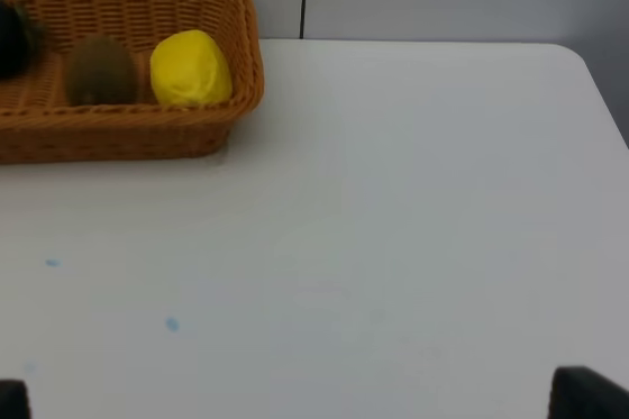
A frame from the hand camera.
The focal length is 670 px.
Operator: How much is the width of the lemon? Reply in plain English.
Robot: The span of the lemon from edge to edge is 0.054 meters.
